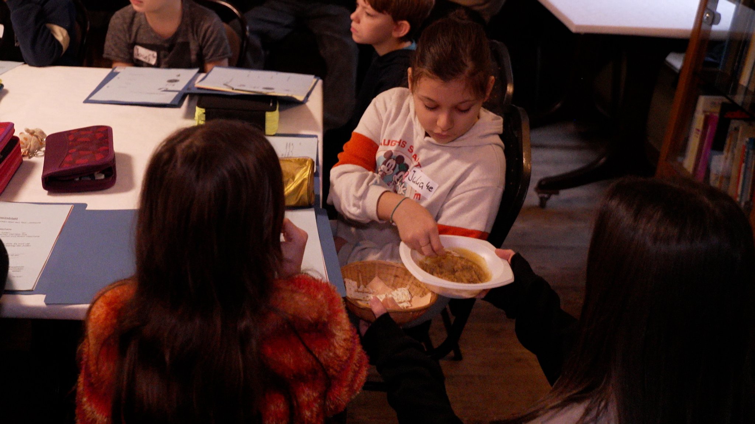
| farther from lens, the food in bowl at x=453, y=287 or the printed worksheet at x=259, y=82 | The printed worksheet |
| camera-nearest of the book on shelf at x=700, y=128 and the wicker basket | The wicker basket |
